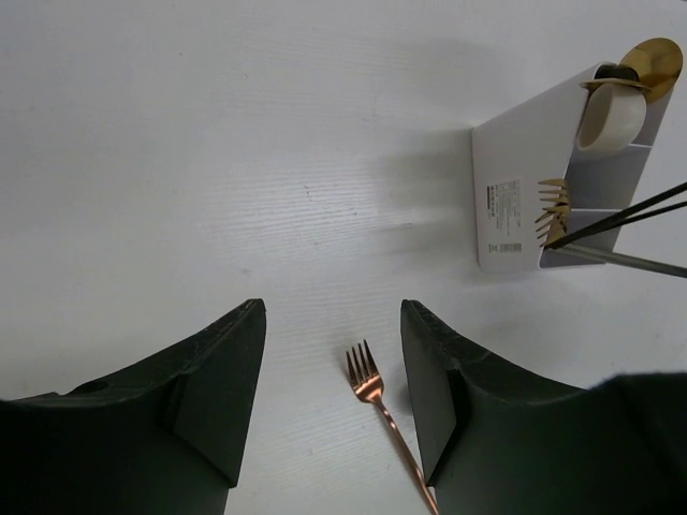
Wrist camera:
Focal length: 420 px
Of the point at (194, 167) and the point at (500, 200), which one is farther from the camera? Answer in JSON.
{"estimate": "point at (500, 200)"}

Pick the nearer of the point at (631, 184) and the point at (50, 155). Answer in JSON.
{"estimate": "point at (50, 155)"}

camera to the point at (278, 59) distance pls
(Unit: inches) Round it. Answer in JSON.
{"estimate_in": 13}

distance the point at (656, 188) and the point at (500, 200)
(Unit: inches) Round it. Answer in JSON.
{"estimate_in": 12}

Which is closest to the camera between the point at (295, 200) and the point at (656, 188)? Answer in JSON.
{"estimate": "point at (295, 200)"}

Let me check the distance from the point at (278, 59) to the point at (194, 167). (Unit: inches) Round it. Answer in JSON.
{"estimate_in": 4}

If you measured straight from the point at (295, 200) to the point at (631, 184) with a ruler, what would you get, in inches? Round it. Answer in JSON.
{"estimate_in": 11}

